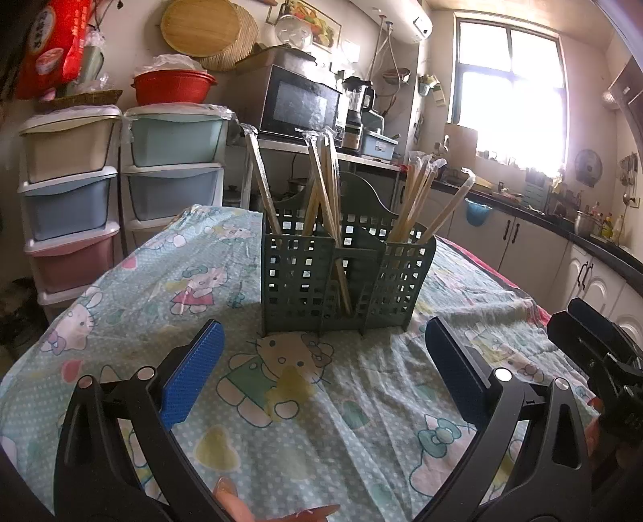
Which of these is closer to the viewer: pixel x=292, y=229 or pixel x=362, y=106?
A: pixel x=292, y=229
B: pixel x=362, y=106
A

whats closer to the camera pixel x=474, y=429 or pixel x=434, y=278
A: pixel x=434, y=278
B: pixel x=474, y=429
B

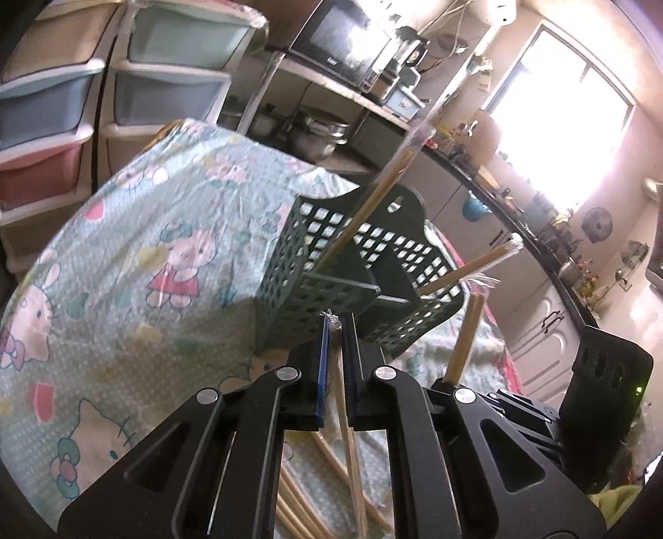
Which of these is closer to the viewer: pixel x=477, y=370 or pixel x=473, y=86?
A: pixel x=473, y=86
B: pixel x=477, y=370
B

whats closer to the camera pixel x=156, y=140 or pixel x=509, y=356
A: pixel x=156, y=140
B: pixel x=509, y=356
A

